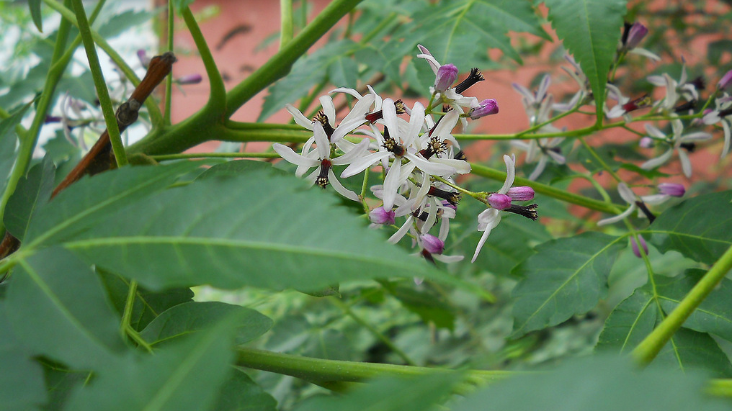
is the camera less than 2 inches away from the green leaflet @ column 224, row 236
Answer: No
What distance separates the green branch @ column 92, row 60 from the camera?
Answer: I'd estimate 6.6 inches.
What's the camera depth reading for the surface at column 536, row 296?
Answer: 8.0 inches from the camera.
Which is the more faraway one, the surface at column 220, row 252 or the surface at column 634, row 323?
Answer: The surface at column 634, row 323 is deeper.
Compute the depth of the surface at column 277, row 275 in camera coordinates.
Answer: Somewhere near 4.5 inches.
